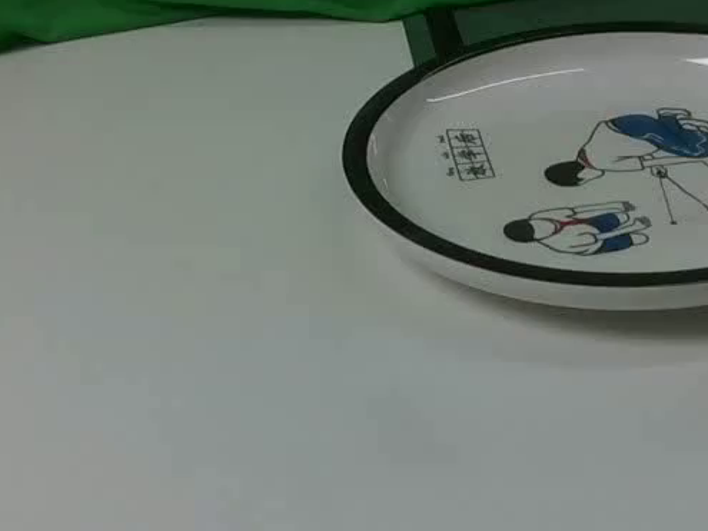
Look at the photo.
Given 30 inches, is the black-rimmed cartoon plate seen at (615, 165) nearer the camera than that?

Yes

Given 13 inches, is pixel (218, 100) nearer the camera than that?

No

Given 7.9 inches, is pixel (238, 471) nearer the camera than that?

No

Given 26 inches, is pixel (276, 474) nearer the camera than that?

Yes

Given 23 inches, is pixel (687, 402) nearer the camera than that?

Yes

